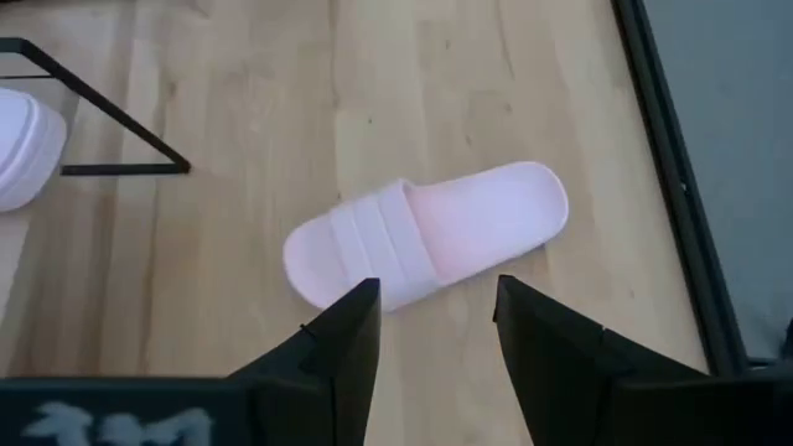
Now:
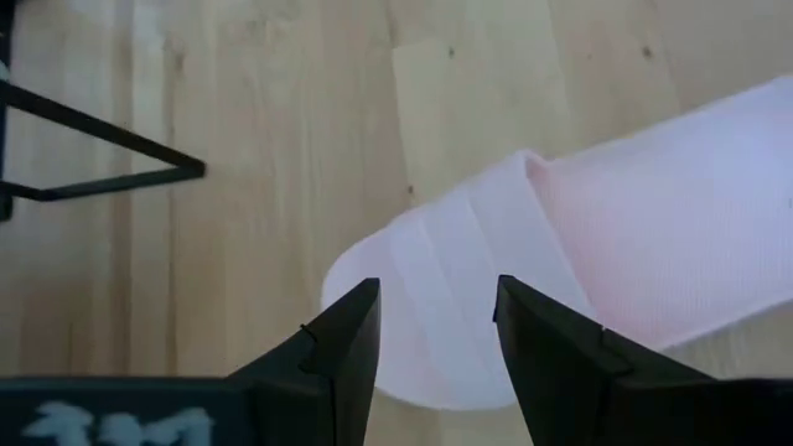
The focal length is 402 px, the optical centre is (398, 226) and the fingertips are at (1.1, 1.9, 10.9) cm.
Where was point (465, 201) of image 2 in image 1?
[375, 203]
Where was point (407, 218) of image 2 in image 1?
[341, 205]
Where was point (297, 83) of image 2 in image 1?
[269, 122]
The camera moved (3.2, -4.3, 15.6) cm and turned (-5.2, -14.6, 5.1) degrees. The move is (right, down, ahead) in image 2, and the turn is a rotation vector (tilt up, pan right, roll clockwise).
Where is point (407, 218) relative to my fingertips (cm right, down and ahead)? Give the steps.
Same point in image 1: (341, 205)
Lens distortion: small
Corrected for the turn = (341, 205) rotated by (5.2, 14.6, -5.1) degrees = (441, 169)
Disparity in y = 169 - 218 = -49 px
Pixels from centre = 169 - 226 = -57 px
Depth = (focal length * move down - pixels from centre * move ahead) / disparity = (402 * (-4.3) - (-57) * 15.6) / (-49) = (-1728.6 - (-889.2)) / (-49) = -839.4 / (-49) = 17.1 cm
Right of the camera = (x - centre x) * depth / focal length = (407 - 398) * 17.1 / 402 = 0.4 cm
Down from the camera = (y - centre y) * depth / focal length = (218 - 226) * 17.1 / 402 = -0.3 cm
Offset = (right, down, depth) - fingertips = (0.4, -0.3, 17.1) - (1.1, 1.9, 10.9) = (-0.7, -2.2, 6.2) cm
Would closing now pinch that exact spot? no
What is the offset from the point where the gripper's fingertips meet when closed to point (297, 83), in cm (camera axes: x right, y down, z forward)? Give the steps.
Same point in image 1: (269, 122)
Lens distortion: small
Corrected for the turn = (269, 122) rotated by (5.2, 14.6, -5.1) degrees = (364, 95)
Disparity in x = 364 - 297 = 67 px
Pixels from centre = 364 - 398 = -34 px
Depth = (focal length * move right - pixels from centre * move ahead) / disparity = (402 * 3.2 - (-34) * 15.6) / 67 = (1286.4 - (-530.4)) / 67 = 1816.8 / 67 = 27.1 cm
Right of the camera = (x - centre x) * depth / focal length = (297 - 398) * 27.1 / 402 = -6.8 cm
Down from the camera = (y - centre y) * depth / focal length = (83 - 226) * 27.1 / 402 = -9.6 cm
Offset = (right, down, depth) - fingertips = (-6.8, -9.6, 27.1) - (1.1, 1.9, 10.9) = (-7.9, -11.5, 16.2) cm
Would closing now pinch that exact spot? no
